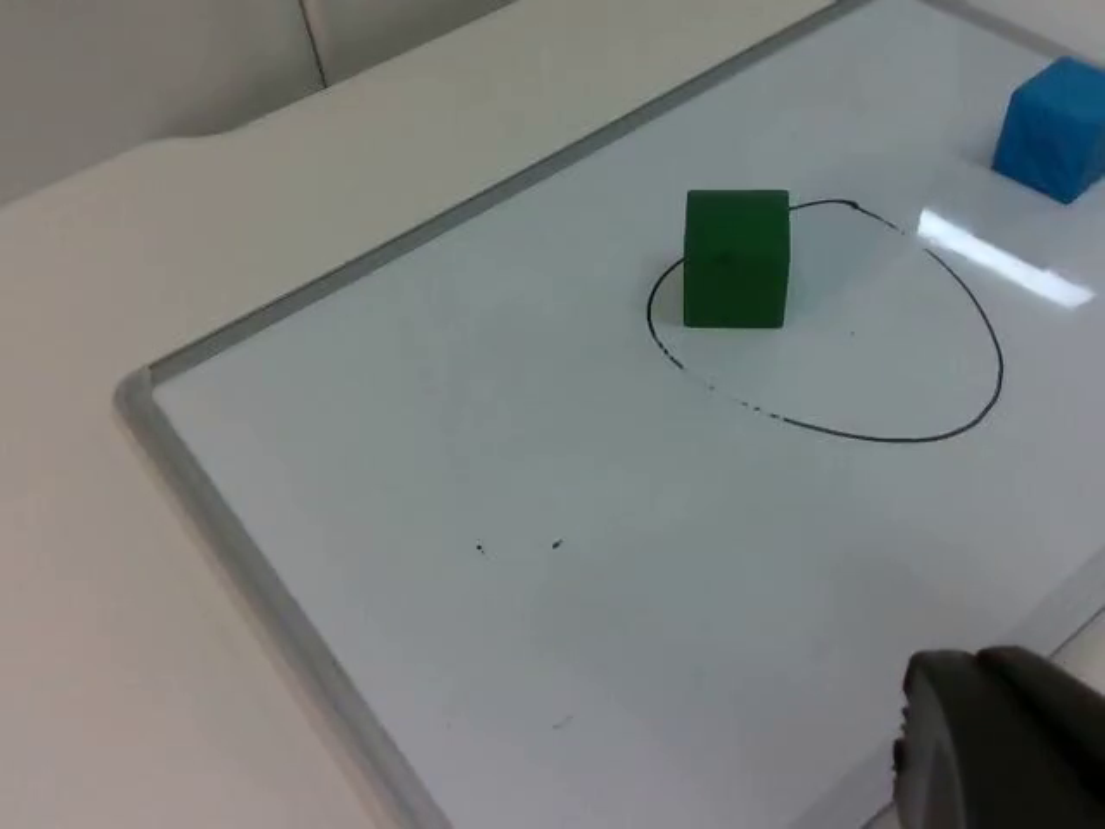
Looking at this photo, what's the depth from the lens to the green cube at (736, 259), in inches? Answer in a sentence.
The camera sees the green cube at (736, 259) at a depth of 19.9 inches.
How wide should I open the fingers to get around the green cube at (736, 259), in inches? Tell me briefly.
The green cube at (736, 259) measures 1.9 inches across.
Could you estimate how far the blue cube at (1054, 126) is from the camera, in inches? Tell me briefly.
The blue cube at (1054, 126) sits 22.0 inches from the camera.
